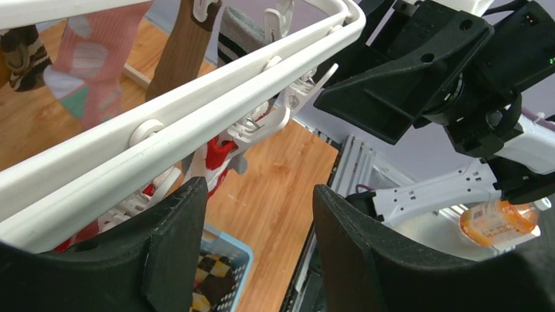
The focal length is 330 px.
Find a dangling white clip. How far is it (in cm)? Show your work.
Position in the image: (277, 17)
Edges: (263, 19), (291, 19)
Size in the image = 291 - 263 = 28 px
Actual size ~ 2.0 cm
Depth = focal length * actual size / size in the image = 330 * 2.0 / 28 = 23.6 cm
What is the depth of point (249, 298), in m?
0.58
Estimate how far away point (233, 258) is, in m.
0.55
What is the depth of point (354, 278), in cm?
8.0
